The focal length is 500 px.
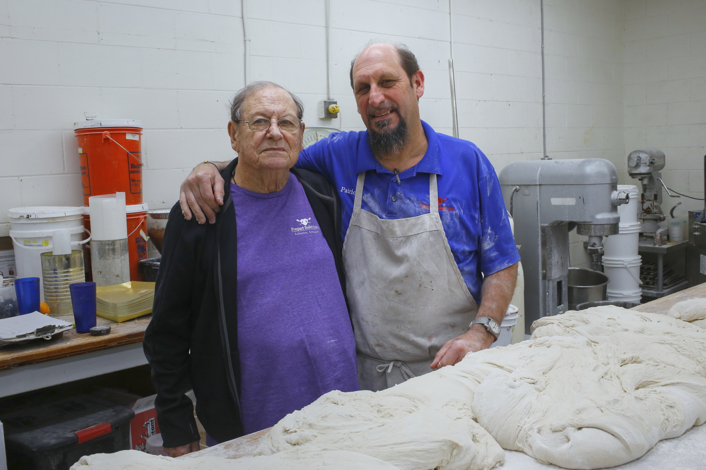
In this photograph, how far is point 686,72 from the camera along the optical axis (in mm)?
4461

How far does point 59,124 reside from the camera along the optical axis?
7.50 ft

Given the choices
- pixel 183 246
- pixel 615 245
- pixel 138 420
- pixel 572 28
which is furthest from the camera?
pixel 572 28

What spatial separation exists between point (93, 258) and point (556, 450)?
6.30ft

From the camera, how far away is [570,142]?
4.49 m

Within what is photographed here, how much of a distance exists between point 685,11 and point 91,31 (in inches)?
187

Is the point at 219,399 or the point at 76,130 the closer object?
the point at 219,399

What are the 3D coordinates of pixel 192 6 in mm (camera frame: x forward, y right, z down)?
(2576, -820, -1168)

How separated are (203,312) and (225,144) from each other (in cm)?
165

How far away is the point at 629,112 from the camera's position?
4.95 metres

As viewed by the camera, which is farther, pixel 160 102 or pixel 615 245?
pixel 615 245

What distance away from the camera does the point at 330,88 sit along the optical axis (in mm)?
3090

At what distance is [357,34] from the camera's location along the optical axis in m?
3.20

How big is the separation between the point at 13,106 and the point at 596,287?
3.29 m

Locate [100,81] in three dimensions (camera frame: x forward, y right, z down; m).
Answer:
(2.36, -1.18, -0.72)

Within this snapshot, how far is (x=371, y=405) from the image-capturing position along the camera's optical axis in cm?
104

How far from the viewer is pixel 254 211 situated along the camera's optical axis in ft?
4.58

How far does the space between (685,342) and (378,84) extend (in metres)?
1.13

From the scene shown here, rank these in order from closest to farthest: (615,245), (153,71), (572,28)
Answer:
(153,71) < (615,245) < (572,28)

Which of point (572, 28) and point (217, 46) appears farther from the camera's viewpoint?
point (572, 28)

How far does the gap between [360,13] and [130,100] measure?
61.0 inches

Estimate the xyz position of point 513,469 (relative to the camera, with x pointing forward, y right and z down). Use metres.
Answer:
(0.94, 0.30, 0.44)

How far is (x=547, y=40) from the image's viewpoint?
428cm
